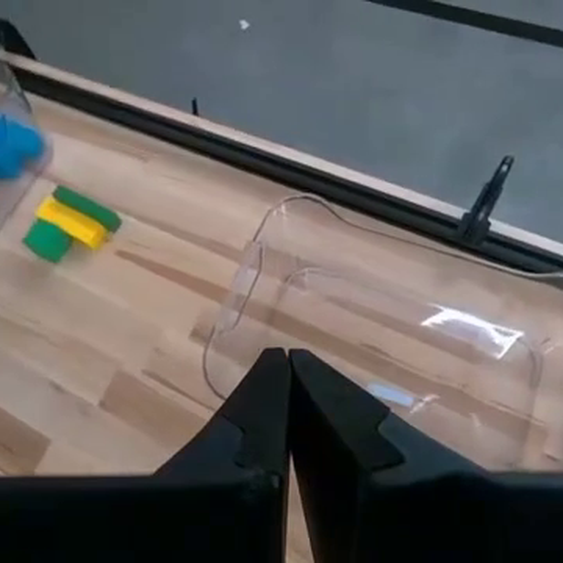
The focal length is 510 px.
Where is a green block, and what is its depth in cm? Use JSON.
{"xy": [69, 197], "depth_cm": 52.4}
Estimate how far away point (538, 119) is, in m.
1.538
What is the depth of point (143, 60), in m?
1.871
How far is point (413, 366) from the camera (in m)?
0.434
